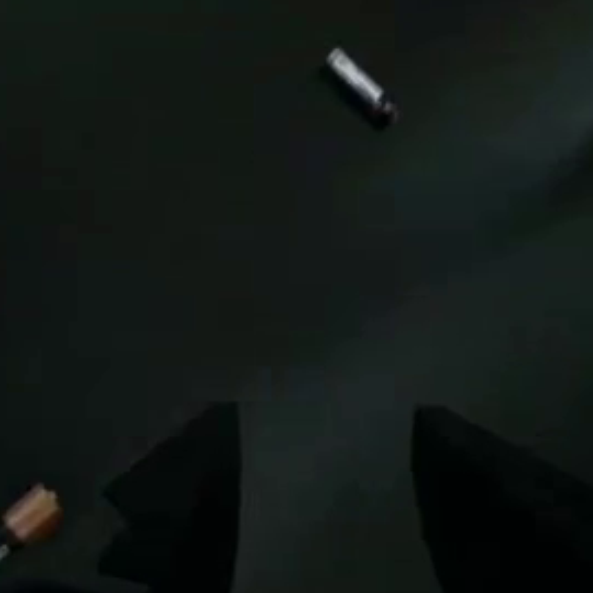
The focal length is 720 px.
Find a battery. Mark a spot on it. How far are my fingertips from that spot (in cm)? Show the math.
Where the fingertips would meet: pixel (324, 435), depth ≈ 11.0 cm
Battery: pixel (358, 82), depth ≈ 35.0 cm
Forward = object depth - fingertip depth = 35.0 - 11.0 = 24.0 cm
Right of the fingertips ≈ 3.9 cm
Down from the fingertips ≈ -13.1 cm
Straight-line distance = √(forward² + right² + down²) = √(24.0² + 3.9² + (-13.1)²) = 27.6 cm
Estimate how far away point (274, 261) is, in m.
0.32
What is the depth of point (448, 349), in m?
0.34
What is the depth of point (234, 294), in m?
0.31
